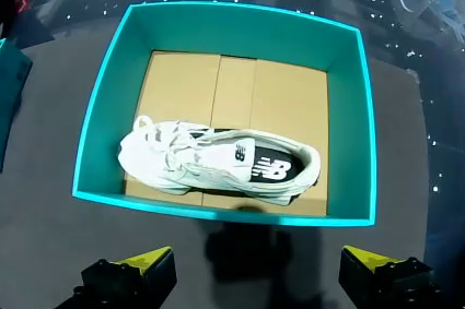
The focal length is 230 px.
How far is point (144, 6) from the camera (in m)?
0.262
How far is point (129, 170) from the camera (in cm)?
30.1
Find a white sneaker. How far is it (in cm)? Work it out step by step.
Position in the image: (221, 163)
Edge pixels: (215, 192), (223, 130)
Apparent size = √((223 - 215)² + (192 - 130)²) = 63 px
Actual size ≈ 7.8 cm
Distance = focal length · actual size / apparent size = 230 · 7.8 / 63 = 28.5 cm
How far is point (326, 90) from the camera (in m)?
0.421
